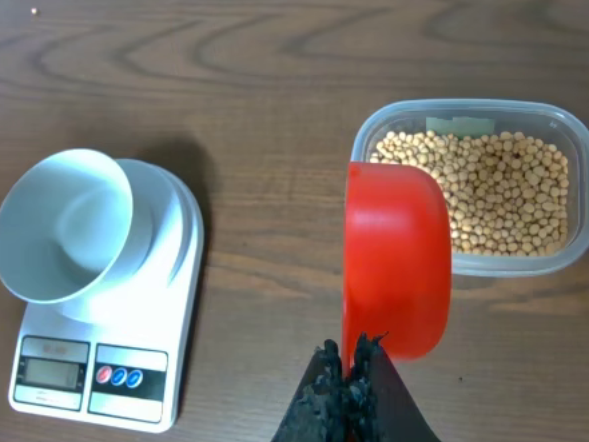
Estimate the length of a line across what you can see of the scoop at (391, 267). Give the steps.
Physical size ≈ 2.7 cm
Endpoints: (345, 266), (450, 269)
Apparent size = √((450 - 345)² + (269 - 266)²) = 105 px
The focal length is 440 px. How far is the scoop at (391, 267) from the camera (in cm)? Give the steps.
Distance = focal length × physical size / apparent size = 440 × 2.7 / 105 = 11.3 cm
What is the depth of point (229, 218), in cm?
39.0
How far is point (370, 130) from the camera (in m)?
0.310
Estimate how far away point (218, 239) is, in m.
0.386
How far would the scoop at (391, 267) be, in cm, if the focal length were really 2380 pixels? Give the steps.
Distance = focal length × physical size / apparent size = 2380 × 2.7 / 105 = 61.2 cm
